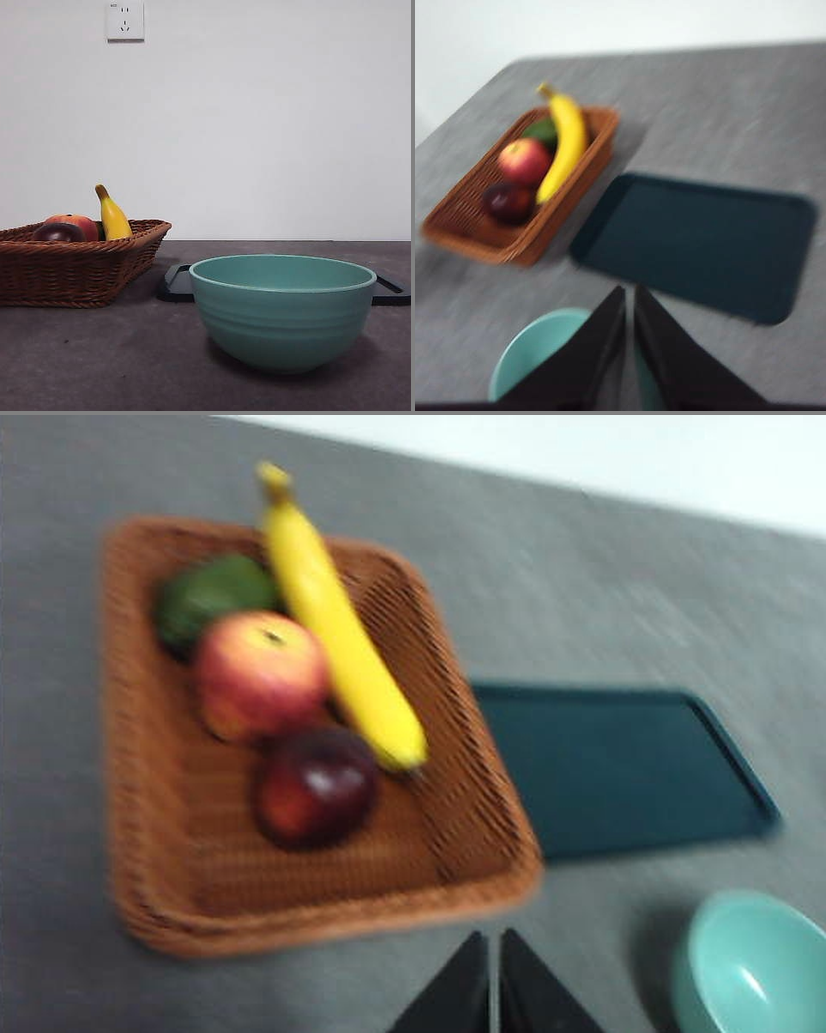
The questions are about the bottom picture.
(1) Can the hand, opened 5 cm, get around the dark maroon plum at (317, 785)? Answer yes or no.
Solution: No.
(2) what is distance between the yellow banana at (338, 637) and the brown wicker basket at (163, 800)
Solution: About 14.6 cm, straight-line.
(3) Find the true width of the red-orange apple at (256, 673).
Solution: About 6.7 cm across.
